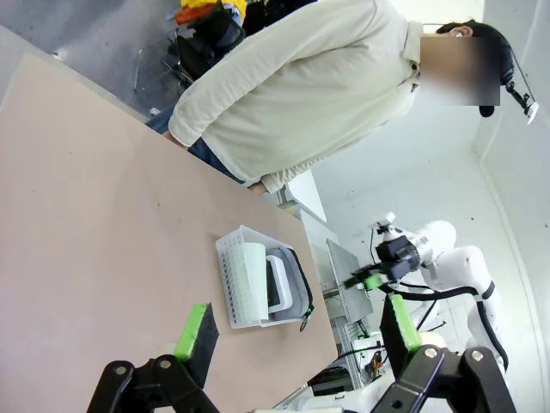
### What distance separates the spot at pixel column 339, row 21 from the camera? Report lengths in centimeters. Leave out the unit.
54.6

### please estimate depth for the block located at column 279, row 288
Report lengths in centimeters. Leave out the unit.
71.9

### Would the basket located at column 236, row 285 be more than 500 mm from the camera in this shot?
Yep.

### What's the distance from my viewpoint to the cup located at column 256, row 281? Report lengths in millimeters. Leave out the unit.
613

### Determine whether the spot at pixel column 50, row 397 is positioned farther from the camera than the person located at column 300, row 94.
Nope.

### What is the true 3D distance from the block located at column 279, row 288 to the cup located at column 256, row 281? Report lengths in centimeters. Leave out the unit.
12.4

